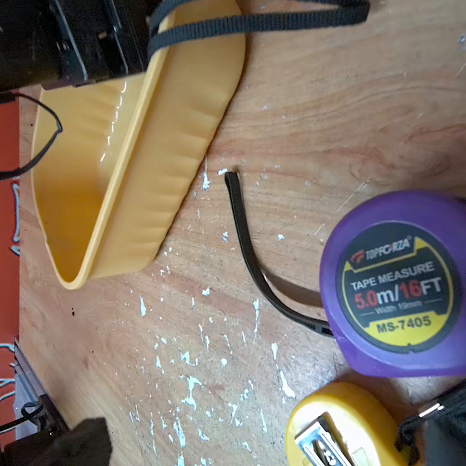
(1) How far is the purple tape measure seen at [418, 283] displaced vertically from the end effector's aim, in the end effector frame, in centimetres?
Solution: 3.0 cm up.
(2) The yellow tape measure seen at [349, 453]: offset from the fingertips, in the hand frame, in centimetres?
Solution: 3.4 cm right, 5.2 cm down, 3.1 cm forward.
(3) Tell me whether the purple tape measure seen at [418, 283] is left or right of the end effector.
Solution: Right.
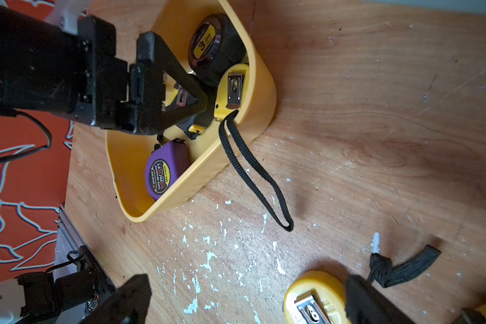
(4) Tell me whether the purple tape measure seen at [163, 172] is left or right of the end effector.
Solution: Left.
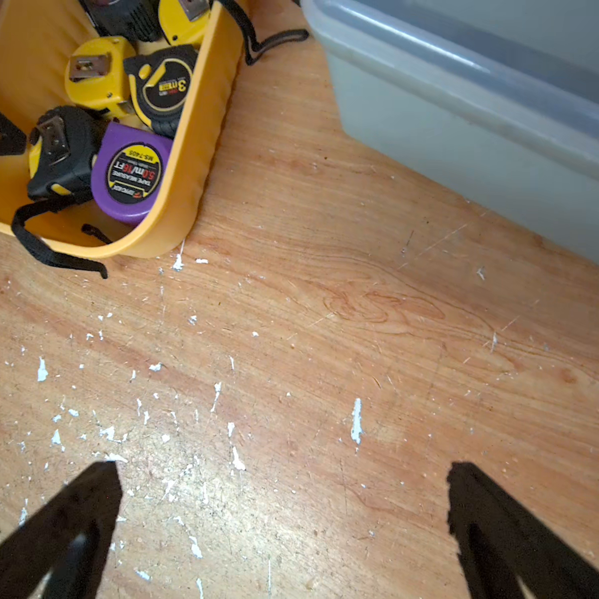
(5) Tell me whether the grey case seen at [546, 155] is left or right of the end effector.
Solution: Right.
